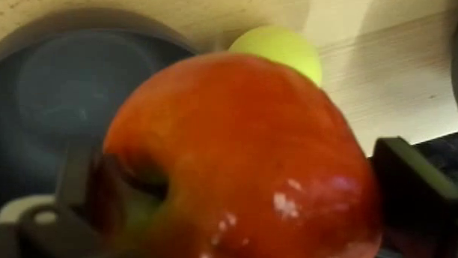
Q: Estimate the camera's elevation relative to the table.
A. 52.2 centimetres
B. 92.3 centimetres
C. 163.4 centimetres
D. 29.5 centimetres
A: D.
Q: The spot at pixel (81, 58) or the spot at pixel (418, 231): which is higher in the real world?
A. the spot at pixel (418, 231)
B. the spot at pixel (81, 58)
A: A.
